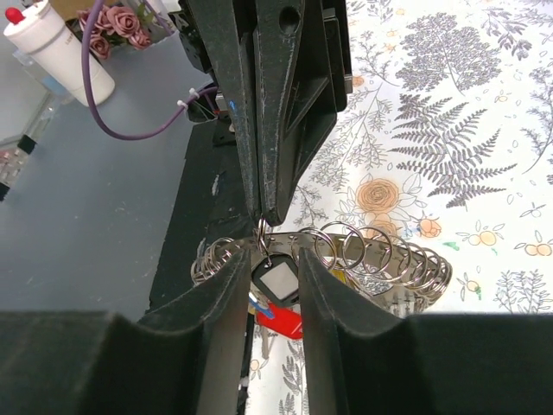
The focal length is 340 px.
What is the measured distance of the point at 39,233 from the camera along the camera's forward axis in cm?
49.6

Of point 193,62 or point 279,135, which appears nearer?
point 279,135

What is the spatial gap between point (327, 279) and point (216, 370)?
4.5 centimetres

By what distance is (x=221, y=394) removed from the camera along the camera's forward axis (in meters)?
0.076

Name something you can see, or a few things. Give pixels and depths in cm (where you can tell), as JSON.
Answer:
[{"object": "red tag", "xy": [285, 322], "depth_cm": 26.4}, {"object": "keyring", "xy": [380, 252]}, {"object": "floral bench", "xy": [484, 103], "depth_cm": 33.7}, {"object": "black-framed key tag", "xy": [276, 282]}]

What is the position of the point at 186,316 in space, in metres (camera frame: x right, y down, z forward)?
(-0.020, 0.023, 0.074)

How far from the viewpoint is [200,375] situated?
57mm

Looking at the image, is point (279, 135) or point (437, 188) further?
point (437, 188)

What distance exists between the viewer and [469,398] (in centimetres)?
2.9

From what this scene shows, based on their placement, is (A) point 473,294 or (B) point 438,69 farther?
(B) point 438,69

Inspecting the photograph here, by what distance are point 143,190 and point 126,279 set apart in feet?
0.422

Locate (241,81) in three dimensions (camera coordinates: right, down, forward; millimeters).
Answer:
(-14, -52, 137)

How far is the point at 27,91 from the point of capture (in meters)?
0.746

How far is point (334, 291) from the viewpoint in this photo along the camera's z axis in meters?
0.093

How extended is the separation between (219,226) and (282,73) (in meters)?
0.262

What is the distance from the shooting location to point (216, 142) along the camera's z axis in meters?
0.450

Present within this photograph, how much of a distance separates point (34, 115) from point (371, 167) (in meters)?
0.752

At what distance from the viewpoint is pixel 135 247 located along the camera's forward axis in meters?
0.406
